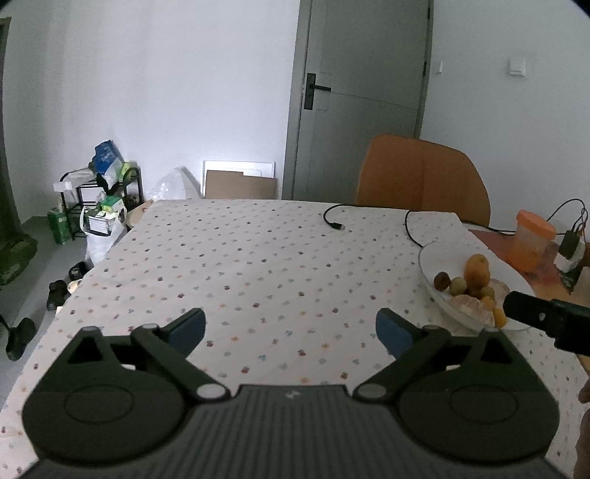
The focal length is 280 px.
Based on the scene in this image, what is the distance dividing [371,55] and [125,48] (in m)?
1.590

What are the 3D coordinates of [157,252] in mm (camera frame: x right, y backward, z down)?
(-198, -363, 8)

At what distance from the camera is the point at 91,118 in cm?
136.4

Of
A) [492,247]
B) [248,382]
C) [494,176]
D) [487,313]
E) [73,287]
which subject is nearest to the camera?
[248,382]

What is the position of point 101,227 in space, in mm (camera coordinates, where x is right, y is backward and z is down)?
(-1130, -1316, -115)

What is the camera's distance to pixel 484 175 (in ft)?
3.374

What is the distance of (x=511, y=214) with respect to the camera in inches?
34.41

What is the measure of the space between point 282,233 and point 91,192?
6.199 ft

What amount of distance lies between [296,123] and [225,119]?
0.435 meters

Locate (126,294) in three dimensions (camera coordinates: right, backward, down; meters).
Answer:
(-0.201, -0.281, 0.057)

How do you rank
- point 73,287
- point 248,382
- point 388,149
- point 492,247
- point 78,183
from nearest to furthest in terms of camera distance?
1. point 248,382
2. point 492,247
3. point 388,149
4. point 73,287
5. point 78,183

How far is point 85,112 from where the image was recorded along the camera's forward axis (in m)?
1.332

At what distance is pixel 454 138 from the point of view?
123.5 cm

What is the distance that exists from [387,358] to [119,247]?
394 millimetres

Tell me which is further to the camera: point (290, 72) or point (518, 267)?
point (290, 72)

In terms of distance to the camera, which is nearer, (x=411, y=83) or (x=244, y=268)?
(x=244, y=268)

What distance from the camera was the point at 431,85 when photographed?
1373mm

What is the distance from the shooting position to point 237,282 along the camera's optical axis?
0.327 m

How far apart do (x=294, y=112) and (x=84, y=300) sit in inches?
60.73

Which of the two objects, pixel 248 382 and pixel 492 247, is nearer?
pixel 248 382

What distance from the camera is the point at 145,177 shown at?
1.640 m

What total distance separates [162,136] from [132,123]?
252 mm

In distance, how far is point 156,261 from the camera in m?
0.345
